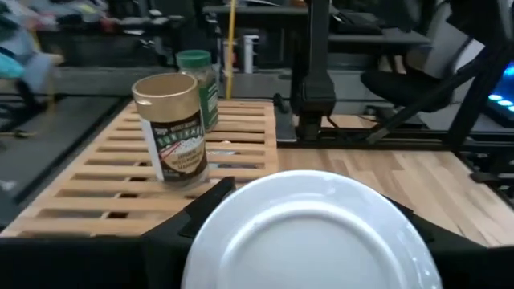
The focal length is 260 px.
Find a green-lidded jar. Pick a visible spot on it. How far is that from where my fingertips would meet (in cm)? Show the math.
Where the fingertips would meet: at (283, 192), depth ≈ 11.0 cm
Green-lidded jar: at (193, 59), depth ≈ 33.0 cm
Ahead = object depth − fingertip depth = 33.0 − 11.0 = 22.0 cm
Right of the fingertips ≈ -9.3 cm
Down from the fingertips ≈ -13.0 cm
Total distance = √(ahead² + right² + down²) = √(22.0² + (-9.3)² + (-13.0)²) = 27.2 cm
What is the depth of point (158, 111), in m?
0.224
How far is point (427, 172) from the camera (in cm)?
57.2
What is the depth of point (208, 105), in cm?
35.5
